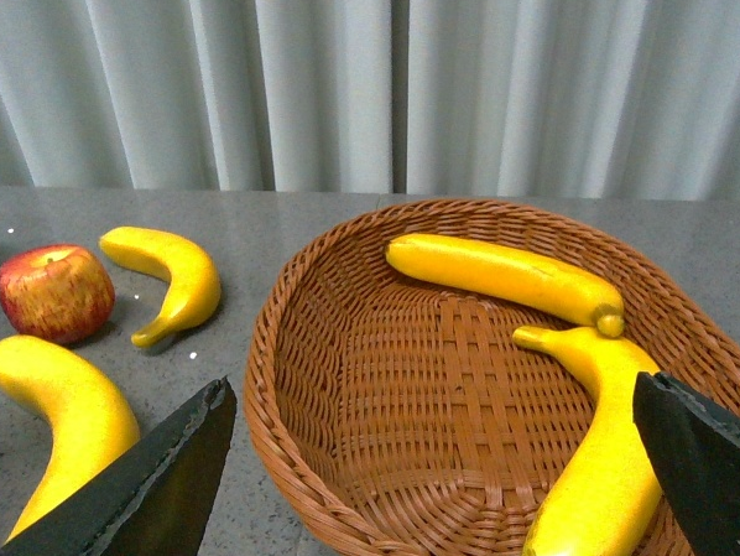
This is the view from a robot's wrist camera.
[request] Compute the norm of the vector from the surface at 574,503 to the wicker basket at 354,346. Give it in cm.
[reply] 18.2 cm
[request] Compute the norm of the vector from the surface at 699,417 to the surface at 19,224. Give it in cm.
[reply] 67.4 cm
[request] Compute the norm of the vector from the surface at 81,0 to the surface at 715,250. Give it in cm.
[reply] 75.5 cm
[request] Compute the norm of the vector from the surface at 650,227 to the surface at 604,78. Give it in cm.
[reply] 18.2 cm
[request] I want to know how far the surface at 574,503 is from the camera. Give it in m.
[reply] Roughly 0.193 m from the viewpoint.
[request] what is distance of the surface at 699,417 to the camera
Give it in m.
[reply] Depth: 0.080 m.
